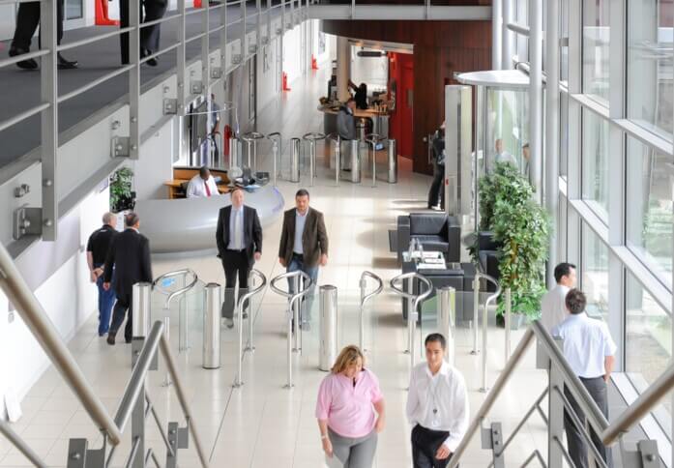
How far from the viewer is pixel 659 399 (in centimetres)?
250

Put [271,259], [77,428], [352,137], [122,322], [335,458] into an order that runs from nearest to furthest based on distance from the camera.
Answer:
[335,458] < [77,428] < [122,322] < [271,259] < [352,137]

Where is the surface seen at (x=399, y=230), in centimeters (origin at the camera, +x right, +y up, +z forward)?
(78, 4, 1507)

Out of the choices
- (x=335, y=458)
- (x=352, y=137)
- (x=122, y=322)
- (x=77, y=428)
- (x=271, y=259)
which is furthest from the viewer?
(x=352, y=137)

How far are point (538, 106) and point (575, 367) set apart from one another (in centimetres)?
633

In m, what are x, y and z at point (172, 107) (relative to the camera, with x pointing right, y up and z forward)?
(-0.92, 0.71, 6.77)

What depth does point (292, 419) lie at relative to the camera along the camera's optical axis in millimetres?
9406

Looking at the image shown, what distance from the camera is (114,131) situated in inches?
196

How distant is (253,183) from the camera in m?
17.7

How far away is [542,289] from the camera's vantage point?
12.4m

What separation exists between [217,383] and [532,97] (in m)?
5.36

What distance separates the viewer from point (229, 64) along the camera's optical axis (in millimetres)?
10172

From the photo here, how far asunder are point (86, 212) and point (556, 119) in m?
5.00

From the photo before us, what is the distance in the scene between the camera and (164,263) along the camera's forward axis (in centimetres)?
1485

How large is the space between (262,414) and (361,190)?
11.6 meters

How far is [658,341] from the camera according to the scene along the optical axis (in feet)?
29.3

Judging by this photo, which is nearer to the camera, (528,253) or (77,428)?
(77,428)

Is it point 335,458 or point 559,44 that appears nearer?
point 335,458

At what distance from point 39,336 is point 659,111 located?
24.0ft

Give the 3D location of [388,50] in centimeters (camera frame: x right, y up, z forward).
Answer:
(107, 382, 2519)

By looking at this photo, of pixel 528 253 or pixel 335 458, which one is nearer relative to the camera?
pixel 335 458

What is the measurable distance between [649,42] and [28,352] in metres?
5.53

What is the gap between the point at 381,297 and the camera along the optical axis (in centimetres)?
1324
